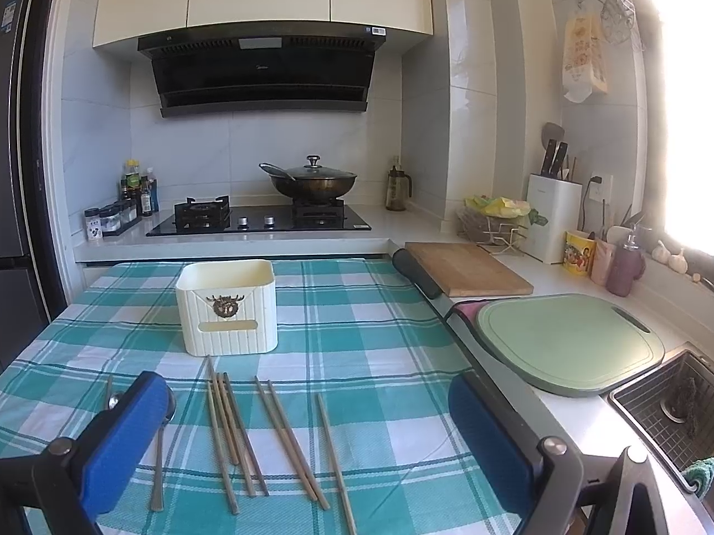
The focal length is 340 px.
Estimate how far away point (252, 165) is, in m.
1.475
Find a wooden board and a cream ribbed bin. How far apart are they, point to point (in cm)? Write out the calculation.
Wooden board: pixel (465, 270), depth ~ 71.0 cm
Cream ribbed bin: pixel (224, 300), depth ~ 52.0 cm
Gap in the image plane ~ 48.7 cm
Depth gap = 71.0 - 52.0 = 19.0 cm
Straight-line distance = sqrt(gap in the image plane**2 + depth gap**2) = sqrt(48.7**2 + 19.0**2) = 52.3 cm
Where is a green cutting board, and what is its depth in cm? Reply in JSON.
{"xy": [572, 345], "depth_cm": 41.8}
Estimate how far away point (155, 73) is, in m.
1.105
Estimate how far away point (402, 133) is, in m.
1.436
